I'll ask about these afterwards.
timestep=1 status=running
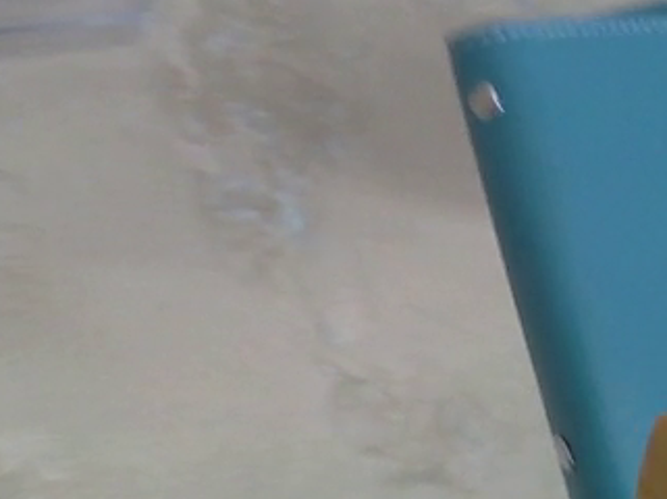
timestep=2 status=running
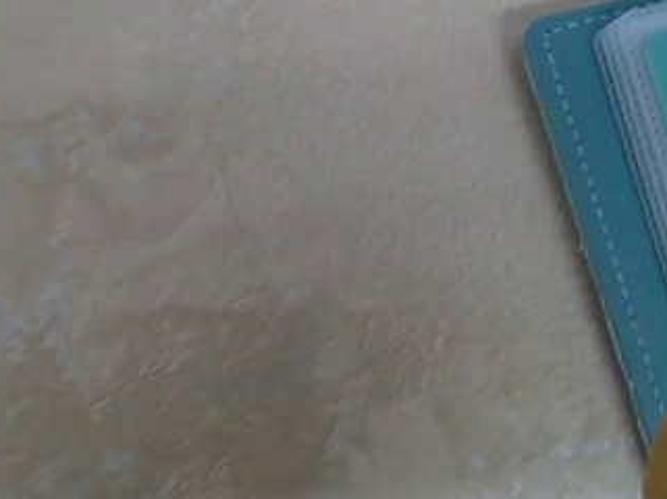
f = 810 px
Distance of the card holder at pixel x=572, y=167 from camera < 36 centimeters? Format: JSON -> {"answer": true}
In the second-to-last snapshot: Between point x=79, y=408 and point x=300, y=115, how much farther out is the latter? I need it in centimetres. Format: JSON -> {"answer_cm": 9.4}
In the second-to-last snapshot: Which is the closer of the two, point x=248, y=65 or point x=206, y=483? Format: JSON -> {"answer": "point x=206, y=483"}
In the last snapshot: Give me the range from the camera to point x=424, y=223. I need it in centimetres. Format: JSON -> {"answer_cm": 15.7}
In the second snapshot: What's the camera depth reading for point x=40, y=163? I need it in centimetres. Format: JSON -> {"answer_cm": 15.0}
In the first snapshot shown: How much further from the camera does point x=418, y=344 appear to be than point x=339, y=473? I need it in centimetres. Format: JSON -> {"answer_cm": 4.5}
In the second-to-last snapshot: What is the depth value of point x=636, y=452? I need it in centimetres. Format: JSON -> {"answer_cm": 17.1}
